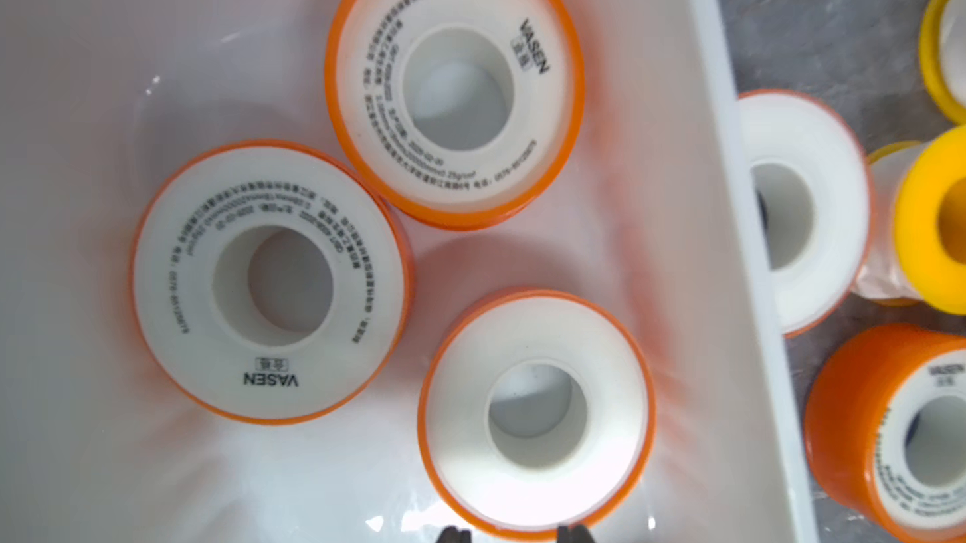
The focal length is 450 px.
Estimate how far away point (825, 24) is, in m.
0.159
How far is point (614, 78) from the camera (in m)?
0.119
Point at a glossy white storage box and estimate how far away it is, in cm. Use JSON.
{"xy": [101, 30], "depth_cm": 11.2}
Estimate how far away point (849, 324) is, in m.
0.172
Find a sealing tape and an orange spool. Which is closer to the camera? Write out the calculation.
Sealing tape: at (270, 374), depth: about 12.0 cm
Orange spool: at (925, 413), depth: about 16.6 cm
Compare the depths: 12.0 < 16.6
Closer: sealing tape
